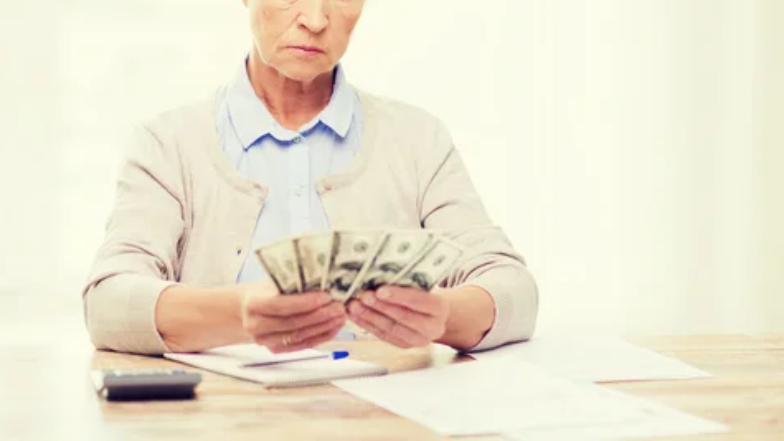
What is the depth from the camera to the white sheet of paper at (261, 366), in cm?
225.6
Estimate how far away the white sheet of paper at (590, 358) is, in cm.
233.5
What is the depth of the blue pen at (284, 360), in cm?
228.7
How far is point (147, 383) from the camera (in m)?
2.135
